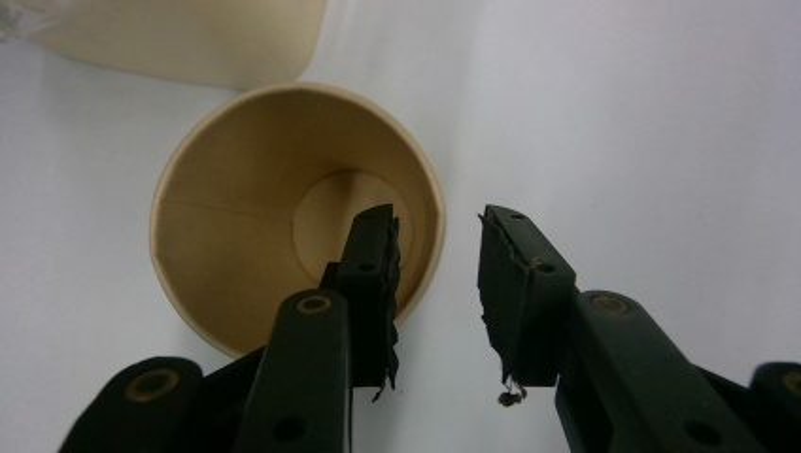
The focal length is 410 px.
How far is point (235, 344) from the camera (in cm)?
9.1
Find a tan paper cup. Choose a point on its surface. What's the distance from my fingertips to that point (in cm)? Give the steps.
Where the fingertips would meet: pixel (435, 254), depth: about 11.4 cm
Tan paper cup: pixel (244, 218), depth: about 14.5 cm
Forward = object depth - fingertip depth = 14.5 - 11.4 = 3.1 cm
Right of the fingertips: about -6.5 cm
Down from the fingertips: about -1.1 cm
Total distance = sqrt(forward^2 + right^2 + down^2) = sqrt(3.1^2 + (-6.5)^2 + (-1.1)^2) = 7.3 cm
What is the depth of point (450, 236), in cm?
18.1
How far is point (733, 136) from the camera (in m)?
0.17
